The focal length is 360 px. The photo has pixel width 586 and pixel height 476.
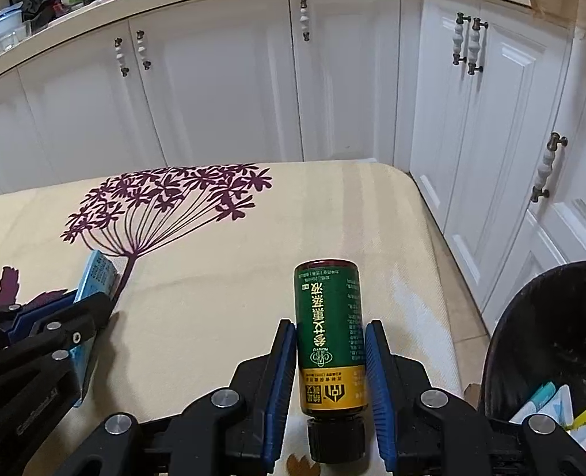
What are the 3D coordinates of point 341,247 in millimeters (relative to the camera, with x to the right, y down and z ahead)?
(26, 5, 192)

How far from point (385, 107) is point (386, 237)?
0.915 meters

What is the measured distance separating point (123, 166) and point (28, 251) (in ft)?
3.064

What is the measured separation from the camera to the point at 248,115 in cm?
99.5

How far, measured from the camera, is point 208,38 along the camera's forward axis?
823 millimetres

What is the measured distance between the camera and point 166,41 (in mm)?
813

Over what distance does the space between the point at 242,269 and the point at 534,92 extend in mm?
517

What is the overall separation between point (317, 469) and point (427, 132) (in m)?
0.974

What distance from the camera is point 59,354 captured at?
10.7 centimetres

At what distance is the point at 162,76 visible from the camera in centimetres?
88.2

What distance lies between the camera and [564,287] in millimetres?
244

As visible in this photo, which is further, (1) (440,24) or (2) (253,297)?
(1) (440,24)

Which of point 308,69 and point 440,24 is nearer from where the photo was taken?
point 440,24

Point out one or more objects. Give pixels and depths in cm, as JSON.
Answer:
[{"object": "tube", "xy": [98, 276], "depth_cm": 17.8}]

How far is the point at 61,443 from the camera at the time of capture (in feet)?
0.402

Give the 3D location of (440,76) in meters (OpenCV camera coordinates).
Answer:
(0.354, -0.404, 0.760)

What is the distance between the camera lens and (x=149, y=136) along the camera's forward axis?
39.73 inches
